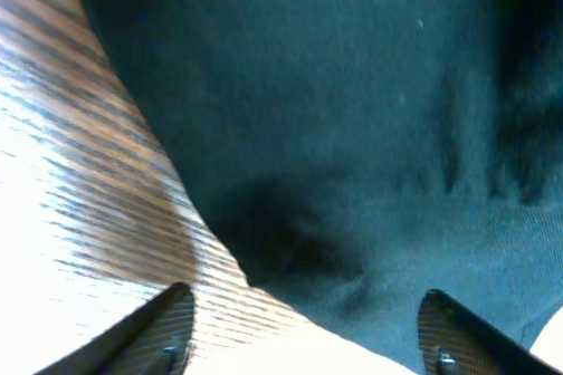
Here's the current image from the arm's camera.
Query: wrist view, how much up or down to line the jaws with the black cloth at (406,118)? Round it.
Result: Up 4 centimetres.
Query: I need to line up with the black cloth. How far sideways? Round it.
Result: Right 3 centimetres.
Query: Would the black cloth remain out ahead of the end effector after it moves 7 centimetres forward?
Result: No.
